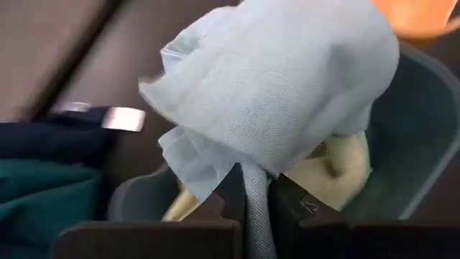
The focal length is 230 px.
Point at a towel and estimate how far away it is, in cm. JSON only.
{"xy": [278, 82], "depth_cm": 9.8}
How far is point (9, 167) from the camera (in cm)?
27.3
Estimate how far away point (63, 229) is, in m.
0.295
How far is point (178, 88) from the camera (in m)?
0.119
